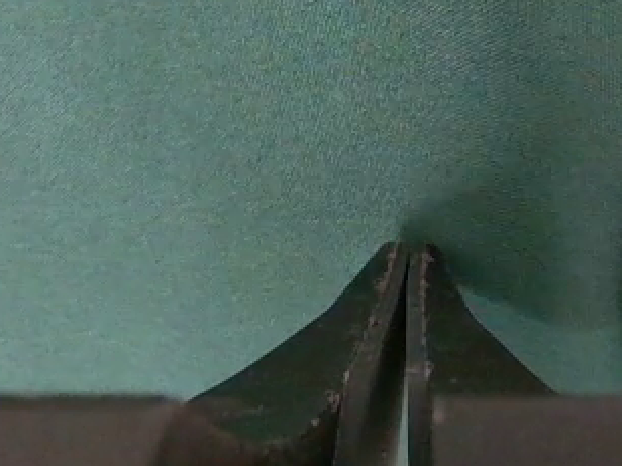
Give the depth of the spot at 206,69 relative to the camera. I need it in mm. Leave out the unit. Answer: 139
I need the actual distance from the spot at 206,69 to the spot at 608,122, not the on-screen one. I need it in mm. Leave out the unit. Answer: 68
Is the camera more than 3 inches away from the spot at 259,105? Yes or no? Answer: Yes
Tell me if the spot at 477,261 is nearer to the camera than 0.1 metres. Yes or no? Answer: No
